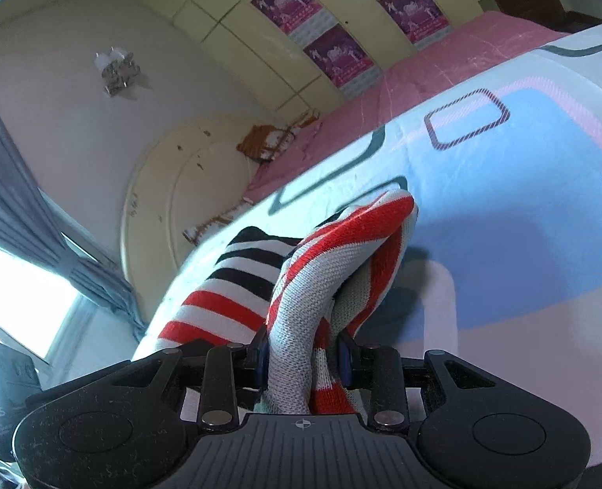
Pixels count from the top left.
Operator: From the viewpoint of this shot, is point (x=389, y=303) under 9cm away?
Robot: no
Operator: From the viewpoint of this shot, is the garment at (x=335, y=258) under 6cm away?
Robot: no
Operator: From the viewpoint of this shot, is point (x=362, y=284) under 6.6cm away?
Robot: no
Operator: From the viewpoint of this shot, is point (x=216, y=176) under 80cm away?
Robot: no
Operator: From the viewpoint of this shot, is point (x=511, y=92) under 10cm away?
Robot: no
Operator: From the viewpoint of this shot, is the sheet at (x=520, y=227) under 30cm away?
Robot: yes
